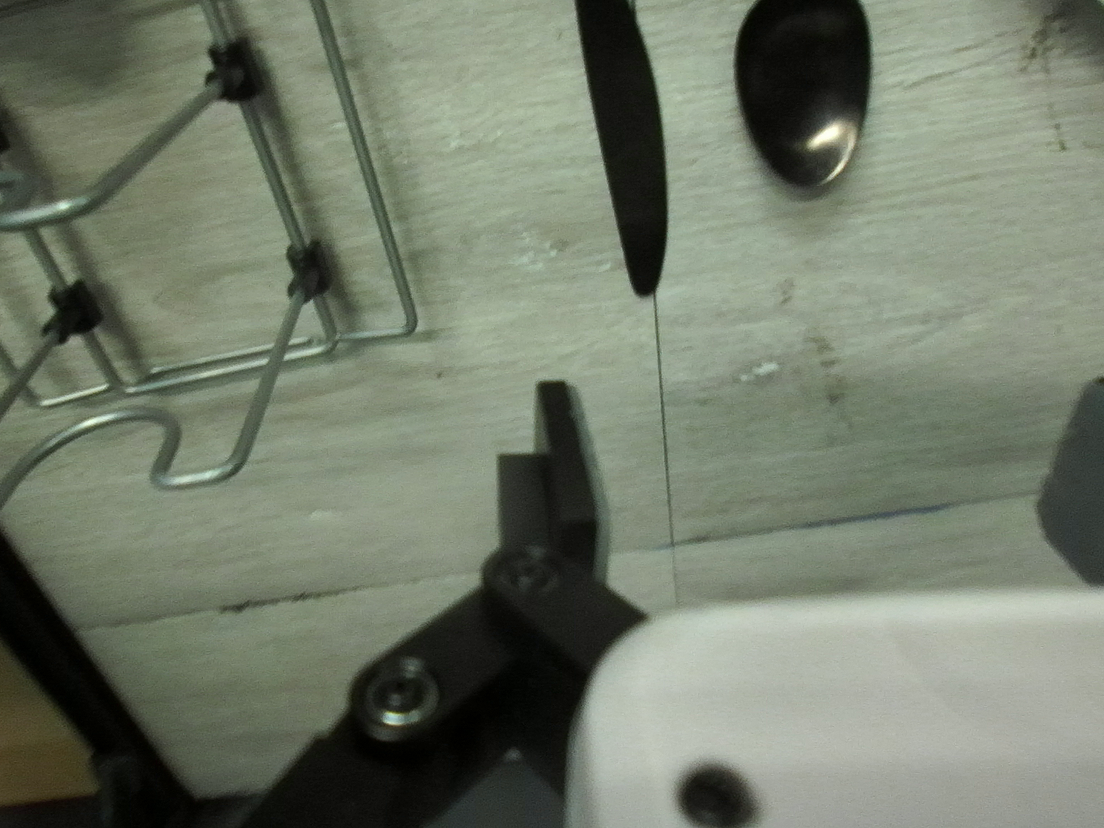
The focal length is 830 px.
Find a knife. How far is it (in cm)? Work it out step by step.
Position in the image: (631, 152)
Edges: (601, 150), (663, 137)
Size in pixels = sqrt((663 - 601)^2 + (150 - 137)^2) = 63 px
Real size ≈ 2.1 cm
Distance = focal length * real size / size in pixels = 830 * 2.1 / 63 = 27.7 cm
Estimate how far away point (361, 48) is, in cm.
26.4
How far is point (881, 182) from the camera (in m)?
0.292
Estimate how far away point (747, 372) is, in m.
0.336
